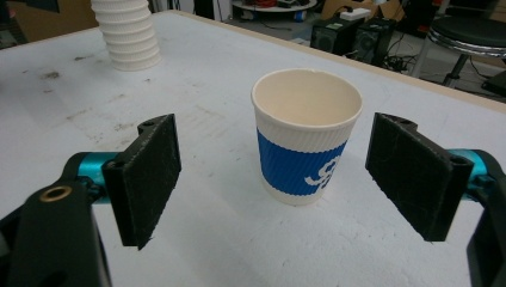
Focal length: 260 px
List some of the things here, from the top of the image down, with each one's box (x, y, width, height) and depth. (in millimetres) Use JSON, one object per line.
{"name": "white ribbed cup stack", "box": [92, 0, 69, 71], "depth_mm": 374}
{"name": "cardboard box", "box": [7, 0, 91, 42], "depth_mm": 1578}
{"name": "white power adapter", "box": [340, 8, 30, 12], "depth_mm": 1581}
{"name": "black speaker box", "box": [310, 17, 54, 38], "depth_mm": 1455}
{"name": "black stool", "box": [411, 17, 95, 70], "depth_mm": 873}
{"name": "black speaker box", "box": [353, 18, 43, 49], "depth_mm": 1493}
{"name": "blue and white paper cup", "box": [252, 68, 110, 138], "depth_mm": 222}

